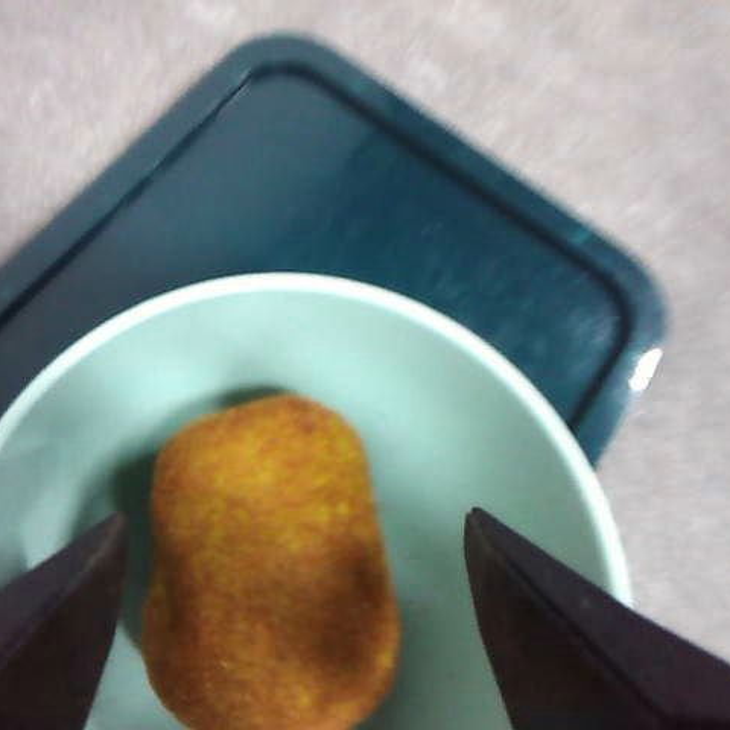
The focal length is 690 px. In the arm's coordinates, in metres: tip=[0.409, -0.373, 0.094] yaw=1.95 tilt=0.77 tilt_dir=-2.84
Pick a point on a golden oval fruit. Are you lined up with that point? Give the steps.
Golden oval fruit: pixel (269, 560)
Spot straight below the gripper: (298, 545)
Error right in the image ≈ -0.006 m
Error up in the image ≈ -0.003 m
Image right, in the arm's axes = (cos(yaw), sin(yaw)) = (cos(1.95), sin(1.95)) = (-0.370, 0.929)
Image up, in the arm's axes = (-sin(yaw), cos(yaw)) = (-0.929, -0.370)
Move = error right × image right + error up × image up = -0.006 × (-0.370, 0.929) + (-0.003) × (-0.929, -0.370) = (0.005, -0.004) m
Target = tip + move = (0.409, -0.373) + (0.005, -0.004) = (0.414, -0.377) m
Length of the move = √(0.005² + (-0.004)²) = 0.006 m
Lined up (within 0.02 m)? 0.006 < 0.02, so yes
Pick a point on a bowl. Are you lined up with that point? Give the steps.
Bowl: pixel (487, 396)
Spot straight below the gripper: (298, 545)
Error right in the image ≈ 0.040 m
Error up in the image ≈ 0.031 m
Image right, in the arm's axes = (cos(yaw), sin(yaw)) = (cos(1.95), sin(1.95)) = (-0.370, 0.929)
Image up, in the arm's axes = (-sin(yaw), cos(yaw)) = (-0.929, -0.370)
Move = error right × image right + error up × image up = 0.040 × (-0.370, 0.929) + 0.031 × (-0.929, -0.370) = (-0.044, 0.026) m
Target = tip + move = (0.409, -0.373) + (-0.044, 0.026) = (0.365, -0.347) m
Length of the move = √((-0.044)² + 0.026²) = 0.051 m
Lined up (within 0.02 m)? 0.051 ≥ 0.02, so no
